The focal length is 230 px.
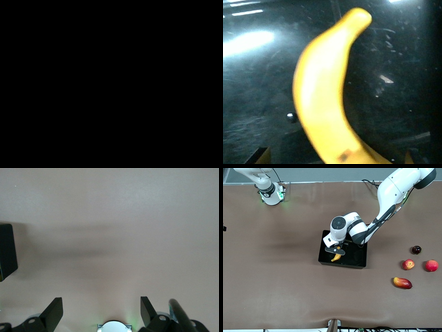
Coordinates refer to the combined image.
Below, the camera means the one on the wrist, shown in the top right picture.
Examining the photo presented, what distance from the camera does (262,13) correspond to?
19.4cm

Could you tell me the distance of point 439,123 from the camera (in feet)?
0.662

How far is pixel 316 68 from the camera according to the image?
0.533 ft

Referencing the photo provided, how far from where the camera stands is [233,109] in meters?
0.214

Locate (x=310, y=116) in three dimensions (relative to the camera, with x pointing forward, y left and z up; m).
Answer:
(0.168, 0.016, -0.025)

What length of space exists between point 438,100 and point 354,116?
0.251 feet

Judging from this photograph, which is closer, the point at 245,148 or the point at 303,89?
the point at 303,89

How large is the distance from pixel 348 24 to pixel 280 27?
6.5 cm

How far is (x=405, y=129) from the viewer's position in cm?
20.5

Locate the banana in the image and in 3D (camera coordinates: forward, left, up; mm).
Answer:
(330, 118), at (168, 1, -27)

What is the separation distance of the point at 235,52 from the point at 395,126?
0.155 meters

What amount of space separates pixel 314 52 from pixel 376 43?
0.193 ft

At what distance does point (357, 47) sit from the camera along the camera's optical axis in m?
0.194

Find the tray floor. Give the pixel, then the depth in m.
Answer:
[233, 90], 0.211 m

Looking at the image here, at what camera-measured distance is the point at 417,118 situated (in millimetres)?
202

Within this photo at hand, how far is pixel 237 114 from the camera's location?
0.706ft

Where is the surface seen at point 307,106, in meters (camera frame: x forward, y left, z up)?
(0.167, 0.017, -0.017)

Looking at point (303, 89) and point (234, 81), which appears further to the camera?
point (234, 81)
